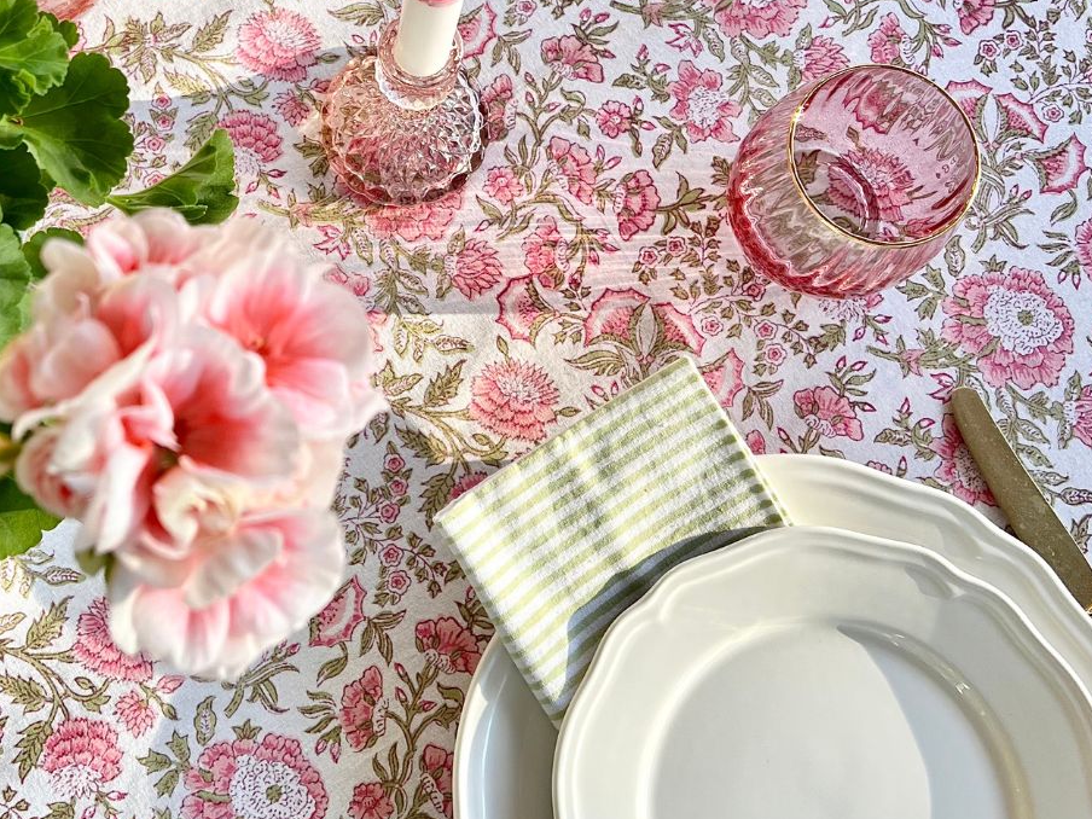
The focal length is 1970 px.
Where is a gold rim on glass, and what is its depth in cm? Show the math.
Position in the image: (860, 236)
Edges: (796, 104), (966, 211)
Apparent size = sqrt((966 - 796)**2 + (211 - 104)**2) = 201 px
Real size ~ 7.7 cm
Depth = focal length * real size / apparent size = 1970 * 7.7 / 201 = 75.5 cm
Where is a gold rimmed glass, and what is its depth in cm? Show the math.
Position in the image: (854, 181)
Edges: (744, 250), (964, 114)
Apparent size = sqrt((964 - 744)**2 + (250 - 114)**2) = 259 px
Real size ~ 10.7 cm
Depth = focal length * real size / apparent size = 1970 * 10.7 / 259 = 81.4 cm
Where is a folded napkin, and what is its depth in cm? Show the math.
Position in the image: (604, 520)
Edges: (493, 619), (722, 413)
Apparent size = sqrt((722 - 493)**2 + (619 - 413)**2) = 308 px
Real size ~ 11.6 cm
Depth = focal length * real size / apparent size = 1970 * 11.6 / 308 = 74.2 cm
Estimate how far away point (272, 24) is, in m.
0.83
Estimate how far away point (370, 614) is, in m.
0.76
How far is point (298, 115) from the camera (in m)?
0.82
